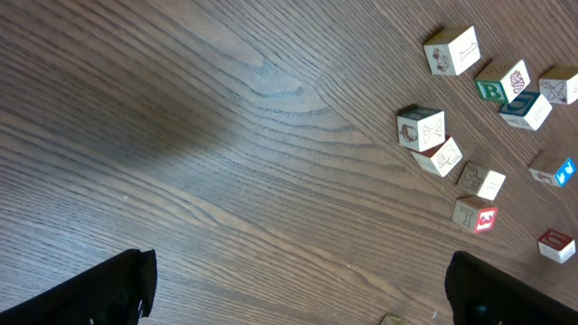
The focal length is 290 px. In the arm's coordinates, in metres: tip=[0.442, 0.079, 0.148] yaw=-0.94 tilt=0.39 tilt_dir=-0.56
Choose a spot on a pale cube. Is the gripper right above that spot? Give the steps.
Pale cube: pixel (502, 79)
Where the gripper would land: (219, 147)
Error right in the picture ~ 0.268 m
Error up in the picture ~ 0.053 m
Picture right, in the arm's axes = (cos(yaw), sin(yaw)) = (cos(-0.94), sin(-0.94)) = (0.590, -0.808)
Picture up, in the arm's axes = (-sin(yaw), cos(yaw)) = (0.808, 0.590)
Move = error right * picture right + error up * picture up = 0.268 * (0.590, -0.808) + 0.053 * (0.808, 0.590) = (0.201, -0.185) m
Target = tip + move = (0.442, 0.079) + (0.201, -0.185) = (0.643, -0.106) m
Distance to move = sqrt(0.201**2 + (-0.185)**2) = 0.273 m
Lined up (within 0.02 m)? 0.273 >= 0.02, so no
